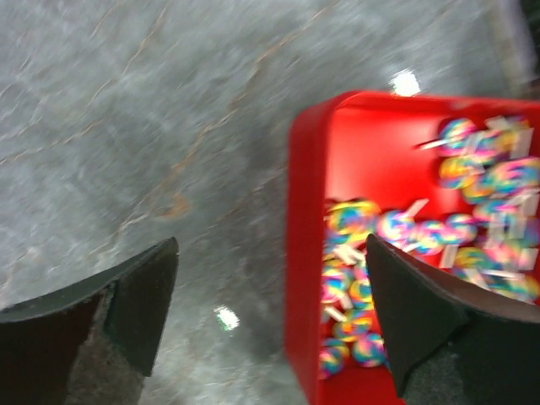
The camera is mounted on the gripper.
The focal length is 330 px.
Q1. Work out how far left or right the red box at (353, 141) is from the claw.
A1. Maybe 2.1 inches to the right.

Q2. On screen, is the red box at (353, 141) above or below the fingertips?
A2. In the picture, the red box at (353, 141) is above the fingertips.

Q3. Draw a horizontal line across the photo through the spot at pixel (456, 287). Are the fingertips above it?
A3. Yes.

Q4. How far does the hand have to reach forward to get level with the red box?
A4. About 3.5 inches, forward only.

